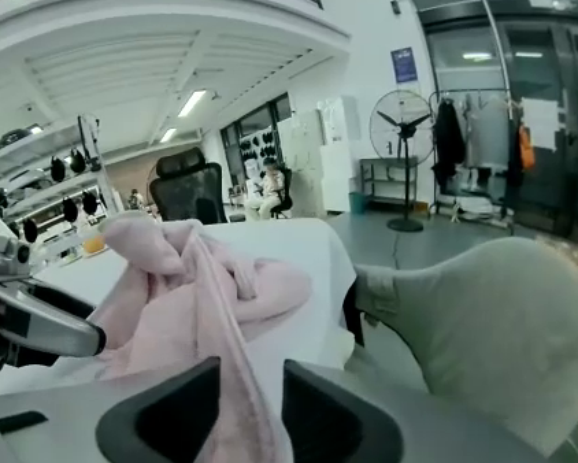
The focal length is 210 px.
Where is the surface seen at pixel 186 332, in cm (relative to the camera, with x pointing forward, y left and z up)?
(11.1, 6.3, -6.3)

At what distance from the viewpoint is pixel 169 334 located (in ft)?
0.357

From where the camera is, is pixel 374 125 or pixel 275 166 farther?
pixel 275 166

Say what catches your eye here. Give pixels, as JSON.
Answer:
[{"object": "towel", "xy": [221, 326]}]

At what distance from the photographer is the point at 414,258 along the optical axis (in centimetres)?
165.7

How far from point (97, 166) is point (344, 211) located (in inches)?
117.77

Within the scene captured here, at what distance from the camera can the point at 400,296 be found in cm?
35.5

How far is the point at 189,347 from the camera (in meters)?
0.106

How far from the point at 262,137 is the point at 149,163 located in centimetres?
327.6

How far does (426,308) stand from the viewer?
1.015 feet

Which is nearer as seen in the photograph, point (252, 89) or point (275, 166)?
point (275, 166)

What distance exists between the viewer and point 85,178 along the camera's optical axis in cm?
103.4

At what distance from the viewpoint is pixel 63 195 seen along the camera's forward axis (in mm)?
1223

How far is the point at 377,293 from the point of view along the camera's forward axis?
38.6 centimetres

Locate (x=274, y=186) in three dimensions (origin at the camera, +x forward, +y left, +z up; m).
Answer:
(3.468, 0.229, 0.745)

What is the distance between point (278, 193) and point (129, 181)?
449.5cm

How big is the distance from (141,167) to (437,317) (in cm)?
668.1

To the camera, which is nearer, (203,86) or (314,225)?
(314,225)
